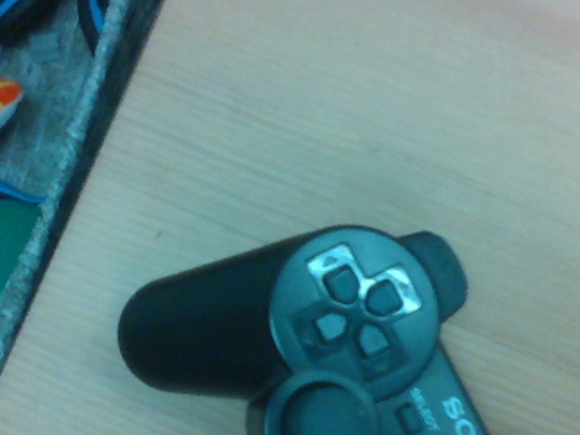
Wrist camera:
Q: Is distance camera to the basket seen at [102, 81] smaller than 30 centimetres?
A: no
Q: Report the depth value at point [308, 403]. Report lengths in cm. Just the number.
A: 26.3
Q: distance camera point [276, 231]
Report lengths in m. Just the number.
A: 0.324
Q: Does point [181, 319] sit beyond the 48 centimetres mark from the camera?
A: no
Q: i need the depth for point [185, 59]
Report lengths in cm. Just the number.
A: 32.9
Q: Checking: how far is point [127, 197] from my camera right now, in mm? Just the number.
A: 323
